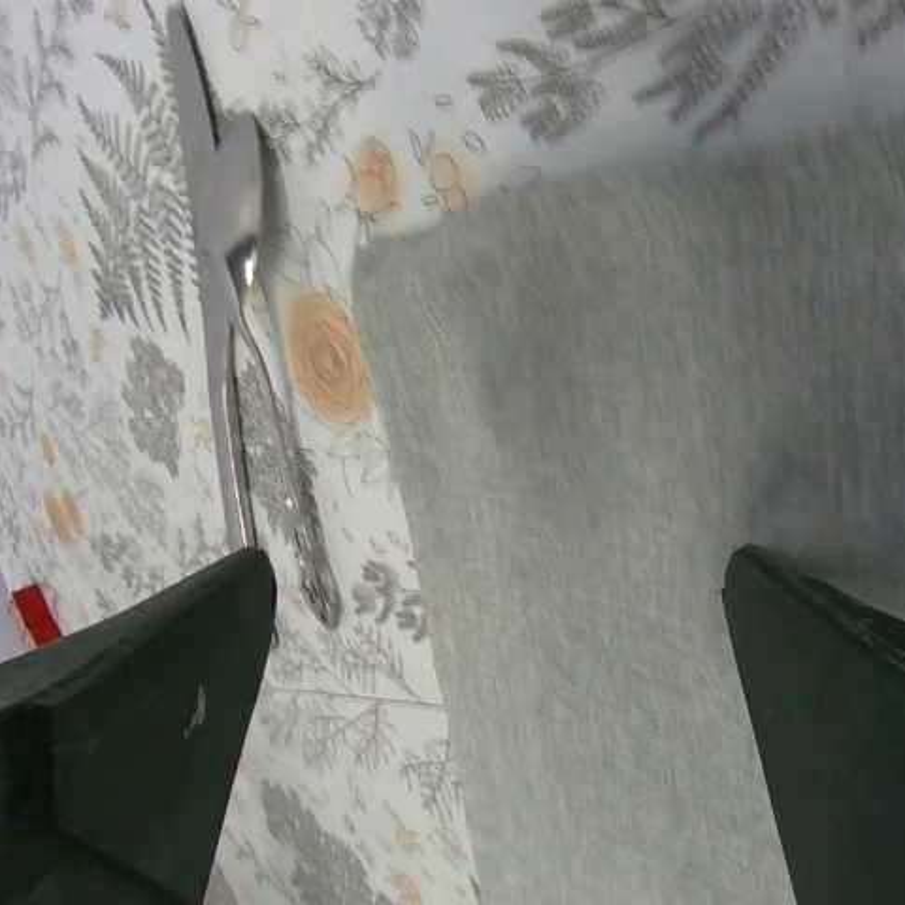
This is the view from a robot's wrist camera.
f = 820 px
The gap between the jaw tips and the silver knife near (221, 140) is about 16.6 centimetres.
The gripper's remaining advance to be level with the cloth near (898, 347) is 1.0 centimetres.
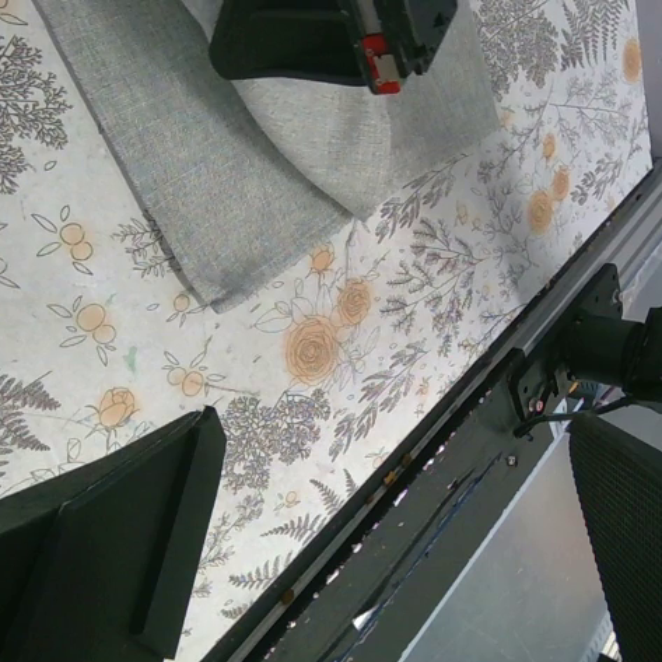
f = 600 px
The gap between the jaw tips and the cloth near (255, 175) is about 20.7 centimetres.
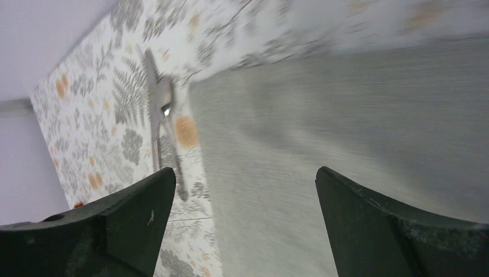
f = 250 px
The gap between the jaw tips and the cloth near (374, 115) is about 9.9 centimetres.
